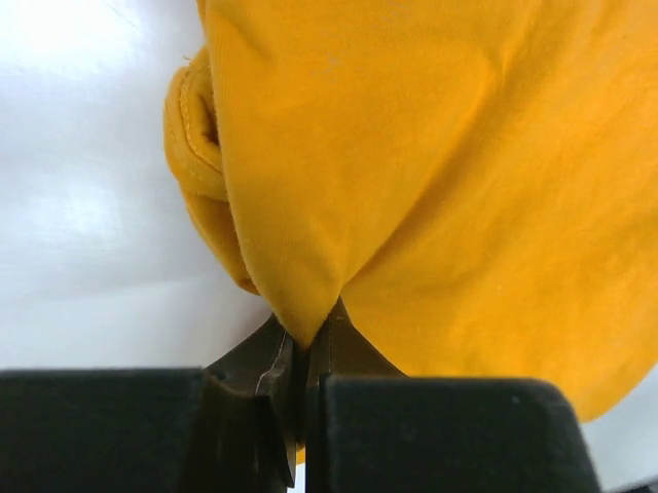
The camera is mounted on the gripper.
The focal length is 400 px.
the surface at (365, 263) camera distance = 15 centimetres
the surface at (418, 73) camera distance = 13 centimetres
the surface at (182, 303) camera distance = 16 centimetres
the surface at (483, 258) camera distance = 18 centimetres
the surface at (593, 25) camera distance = 15 centimetres
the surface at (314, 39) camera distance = 12 centimetres
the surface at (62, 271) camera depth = 14 centimetres
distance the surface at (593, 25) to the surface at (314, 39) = 11 centimetres
